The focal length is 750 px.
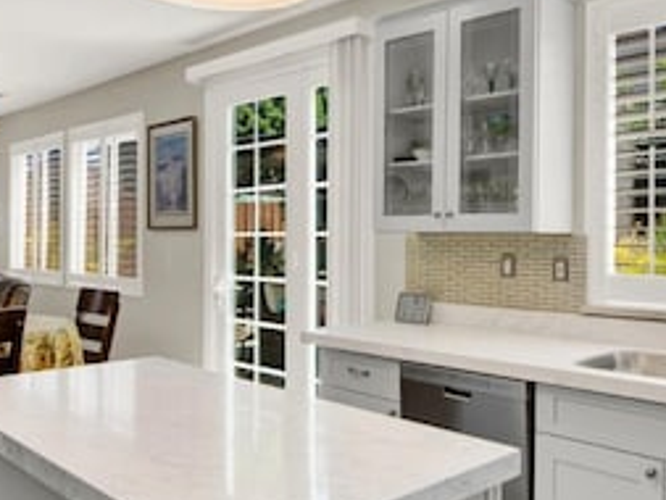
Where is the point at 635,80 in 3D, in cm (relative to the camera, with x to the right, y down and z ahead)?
(113, -63, 267)

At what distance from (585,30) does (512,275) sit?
3.39ft

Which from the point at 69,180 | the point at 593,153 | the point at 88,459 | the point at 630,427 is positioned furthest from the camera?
the point at 69,180

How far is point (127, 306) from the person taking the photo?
565 cm

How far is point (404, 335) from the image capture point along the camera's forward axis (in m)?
3.03

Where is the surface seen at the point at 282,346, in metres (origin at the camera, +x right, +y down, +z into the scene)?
(-0.26, 0.53, 4.25)

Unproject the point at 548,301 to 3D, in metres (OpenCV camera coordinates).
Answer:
(0.89, 0.21, 2.98)

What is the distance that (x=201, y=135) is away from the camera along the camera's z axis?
4.91 metres

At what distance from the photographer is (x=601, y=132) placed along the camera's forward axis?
276 centimetres

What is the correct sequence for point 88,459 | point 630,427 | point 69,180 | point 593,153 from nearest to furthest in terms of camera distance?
point 88,459 → point 630,427 → point 593,153 → point 69,180

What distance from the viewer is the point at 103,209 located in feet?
19.7

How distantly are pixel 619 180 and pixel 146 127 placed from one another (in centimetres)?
369

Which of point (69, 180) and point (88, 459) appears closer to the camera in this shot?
point (88, 459)

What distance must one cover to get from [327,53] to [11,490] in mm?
2800

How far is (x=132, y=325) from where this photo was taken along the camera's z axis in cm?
559

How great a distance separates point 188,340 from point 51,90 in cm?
271

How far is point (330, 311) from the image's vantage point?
12.8ft

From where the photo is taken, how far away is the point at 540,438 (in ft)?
7.55

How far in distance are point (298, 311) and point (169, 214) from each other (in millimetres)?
1507

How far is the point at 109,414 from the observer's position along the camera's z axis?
158 centimetres

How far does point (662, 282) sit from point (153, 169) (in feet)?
12.2

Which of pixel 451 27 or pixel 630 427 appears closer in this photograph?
pixel 630 427

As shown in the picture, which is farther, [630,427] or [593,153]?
[593,153]
